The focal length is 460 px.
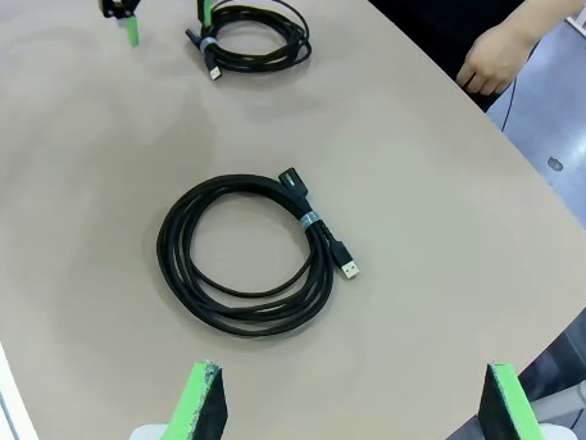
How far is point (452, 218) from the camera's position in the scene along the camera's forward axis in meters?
0.462

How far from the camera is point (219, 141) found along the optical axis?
47.3 cm

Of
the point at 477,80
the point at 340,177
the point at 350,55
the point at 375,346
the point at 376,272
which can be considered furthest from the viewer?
the point at 477,80

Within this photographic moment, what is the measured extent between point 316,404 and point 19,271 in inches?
11.38

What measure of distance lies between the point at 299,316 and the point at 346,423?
3.81 inches

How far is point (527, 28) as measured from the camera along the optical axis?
0.575 metres

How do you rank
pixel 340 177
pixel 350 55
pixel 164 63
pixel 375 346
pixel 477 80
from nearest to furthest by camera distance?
pixel 375 346 < pixel 340 177 < pixel 164 63 < pixel 350 55 < pixel 477 80

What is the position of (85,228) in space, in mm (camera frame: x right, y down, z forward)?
(-194, 5, 403)

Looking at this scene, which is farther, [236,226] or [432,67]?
[432,67]

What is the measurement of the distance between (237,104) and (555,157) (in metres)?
1.814

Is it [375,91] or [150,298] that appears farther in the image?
[375,91]

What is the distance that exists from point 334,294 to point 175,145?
0.221m

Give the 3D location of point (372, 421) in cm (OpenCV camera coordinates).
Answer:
(6.3, 16.3, 34.7)

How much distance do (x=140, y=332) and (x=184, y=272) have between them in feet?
0.207

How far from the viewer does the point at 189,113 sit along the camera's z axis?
0.488 meters

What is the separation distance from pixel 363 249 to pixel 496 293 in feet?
0.465

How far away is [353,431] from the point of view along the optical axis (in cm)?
34.2

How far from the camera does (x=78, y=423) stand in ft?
1.036

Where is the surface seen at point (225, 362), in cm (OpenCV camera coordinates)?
(-5.6, 11.4, 35.9)

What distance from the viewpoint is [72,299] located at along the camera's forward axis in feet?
1.207

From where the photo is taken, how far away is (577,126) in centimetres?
198.3

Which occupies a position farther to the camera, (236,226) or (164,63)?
(164,63)

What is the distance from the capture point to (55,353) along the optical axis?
342 mm
